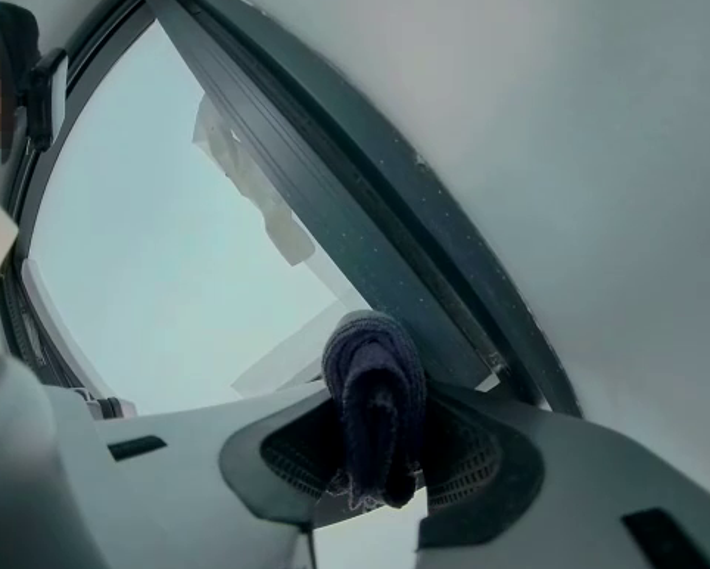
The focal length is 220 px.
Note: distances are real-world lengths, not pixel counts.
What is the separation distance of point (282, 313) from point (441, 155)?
320 millimetres

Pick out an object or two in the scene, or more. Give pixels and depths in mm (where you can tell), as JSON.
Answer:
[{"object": "frame rails", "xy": [360, 192], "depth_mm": 111}, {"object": "cloth", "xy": [373, 406]}]

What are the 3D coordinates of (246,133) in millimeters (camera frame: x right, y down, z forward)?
(-68, -89, 115)

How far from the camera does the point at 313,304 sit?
0.34m

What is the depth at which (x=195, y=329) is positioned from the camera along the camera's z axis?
1.175 ft

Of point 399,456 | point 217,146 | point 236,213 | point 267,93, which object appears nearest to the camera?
point 399,456

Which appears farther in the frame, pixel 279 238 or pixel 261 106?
pixel 279 238

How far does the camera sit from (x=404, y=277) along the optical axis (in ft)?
0.37

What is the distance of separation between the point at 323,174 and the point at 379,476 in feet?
0.47

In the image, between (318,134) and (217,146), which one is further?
(217,146)

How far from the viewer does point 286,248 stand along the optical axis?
244 millimetres

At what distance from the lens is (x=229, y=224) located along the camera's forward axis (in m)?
0.31

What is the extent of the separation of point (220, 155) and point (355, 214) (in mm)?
232

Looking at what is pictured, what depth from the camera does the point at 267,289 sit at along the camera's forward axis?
0.33m

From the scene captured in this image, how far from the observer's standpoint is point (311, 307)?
339 mm

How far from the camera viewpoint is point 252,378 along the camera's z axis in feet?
1.25

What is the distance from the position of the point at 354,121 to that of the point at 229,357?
41.4 centimetres

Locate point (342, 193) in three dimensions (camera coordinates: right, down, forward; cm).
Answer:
(-0.7, -4.7, 11.2)
